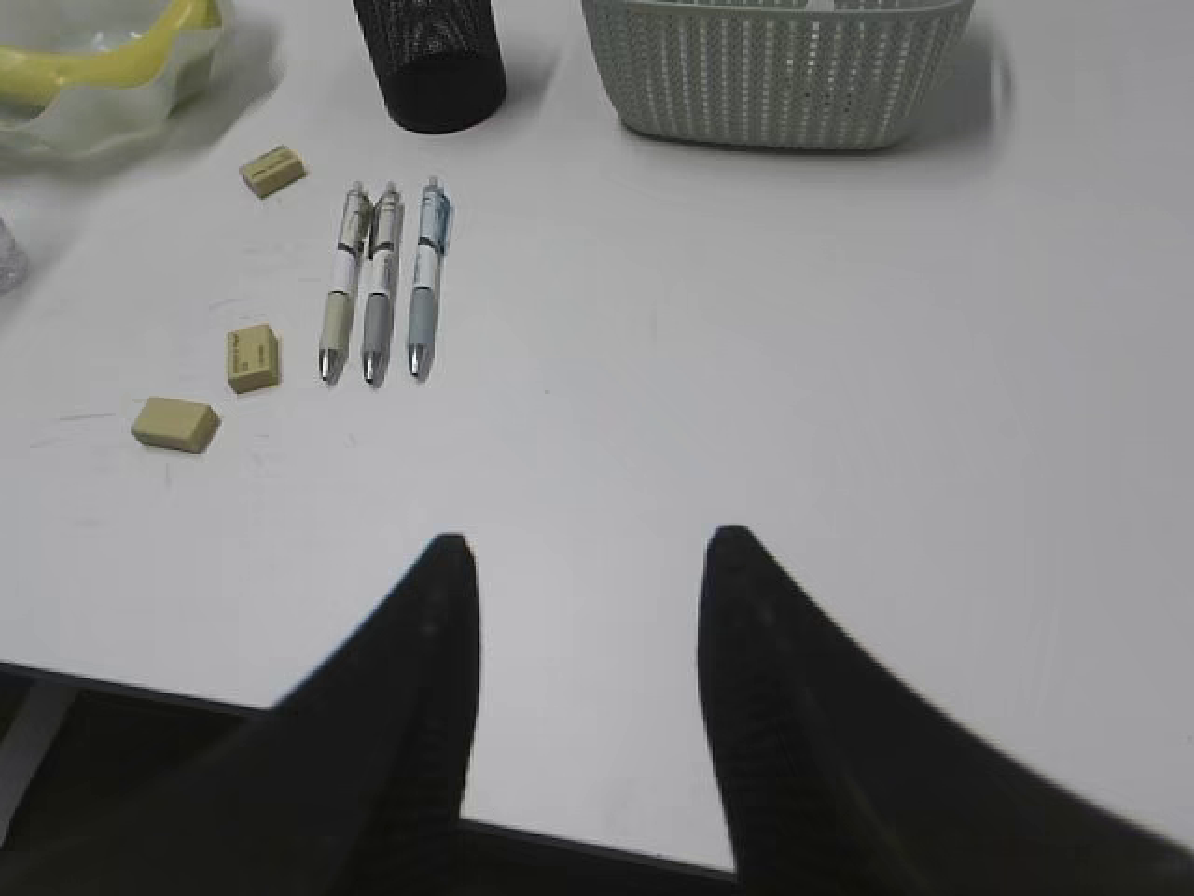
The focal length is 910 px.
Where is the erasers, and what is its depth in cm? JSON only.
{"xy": [250, 355], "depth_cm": 43.8}
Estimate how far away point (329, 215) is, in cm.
51.2
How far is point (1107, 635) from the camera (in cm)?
32.9
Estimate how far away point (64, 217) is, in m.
0.53
